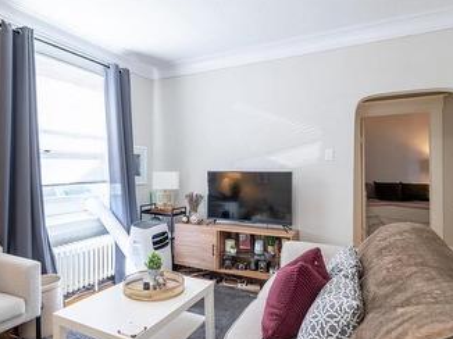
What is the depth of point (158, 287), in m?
1.921
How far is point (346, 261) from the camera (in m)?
1.587
